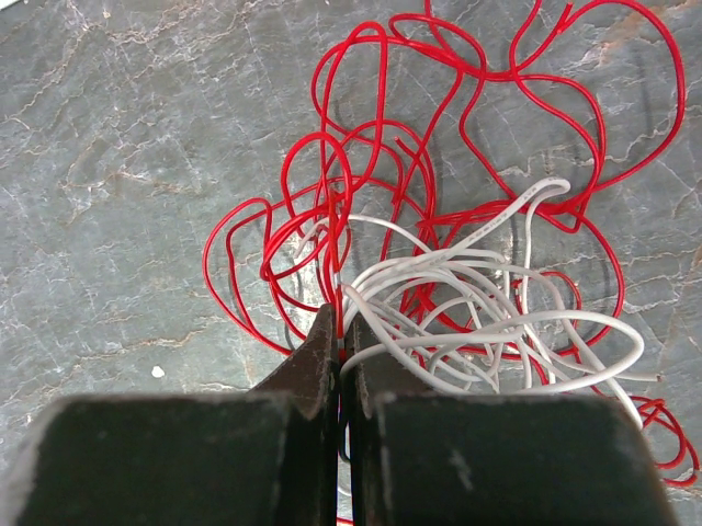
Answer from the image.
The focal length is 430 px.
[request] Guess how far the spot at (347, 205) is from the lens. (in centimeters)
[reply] Somewhere near 17.6 centimeters.
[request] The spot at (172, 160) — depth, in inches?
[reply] The camera is 8.1 inches from the spot at (172, 160).
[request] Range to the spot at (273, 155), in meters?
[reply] 0.193 meters or so.
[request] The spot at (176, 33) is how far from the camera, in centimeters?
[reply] It's roughly 19.8 centimeters from the lens.
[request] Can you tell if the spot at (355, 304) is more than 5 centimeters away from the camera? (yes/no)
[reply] Yes
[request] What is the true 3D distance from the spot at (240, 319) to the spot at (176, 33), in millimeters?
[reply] Roughly 138 millimeters.
